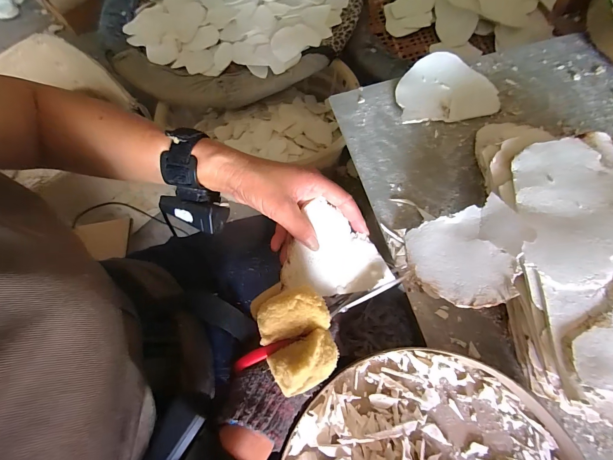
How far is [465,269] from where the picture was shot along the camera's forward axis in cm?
34.8

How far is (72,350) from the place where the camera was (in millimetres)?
173

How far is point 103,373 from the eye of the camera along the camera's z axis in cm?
18.7

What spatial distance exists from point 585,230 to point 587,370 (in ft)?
0.448

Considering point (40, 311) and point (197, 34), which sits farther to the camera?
point (197, 34)

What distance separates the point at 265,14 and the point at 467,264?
3.097 feet

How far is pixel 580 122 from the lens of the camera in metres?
0.452

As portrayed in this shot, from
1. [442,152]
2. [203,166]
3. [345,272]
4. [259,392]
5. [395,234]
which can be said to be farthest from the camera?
[442,152]

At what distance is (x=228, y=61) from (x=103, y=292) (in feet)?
2.932

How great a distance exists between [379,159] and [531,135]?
18.6cm

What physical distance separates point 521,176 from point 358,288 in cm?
23.4

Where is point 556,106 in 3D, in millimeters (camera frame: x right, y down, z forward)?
(386, -191, 465)

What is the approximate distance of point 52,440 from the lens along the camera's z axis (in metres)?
0.156

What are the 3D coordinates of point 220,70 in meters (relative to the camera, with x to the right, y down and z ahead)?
(-0.259, -0.481, 0.909)

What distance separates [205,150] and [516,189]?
0.340 meters

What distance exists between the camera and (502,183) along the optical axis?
35.5cm

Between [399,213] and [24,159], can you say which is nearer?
[24,159]

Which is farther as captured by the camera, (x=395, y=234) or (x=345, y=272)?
(x=395, y=234)

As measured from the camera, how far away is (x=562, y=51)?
503mm

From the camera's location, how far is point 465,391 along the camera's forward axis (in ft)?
1.107

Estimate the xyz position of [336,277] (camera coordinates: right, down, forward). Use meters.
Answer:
(0.031, 0.049, 0.311)

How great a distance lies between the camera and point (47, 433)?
0.509 feet

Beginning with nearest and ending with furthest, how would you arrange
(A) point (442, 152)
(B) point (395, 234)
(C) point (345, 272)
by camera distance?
(C) point (345, 272), (B) point (395, 234), (A) point (442, 152)
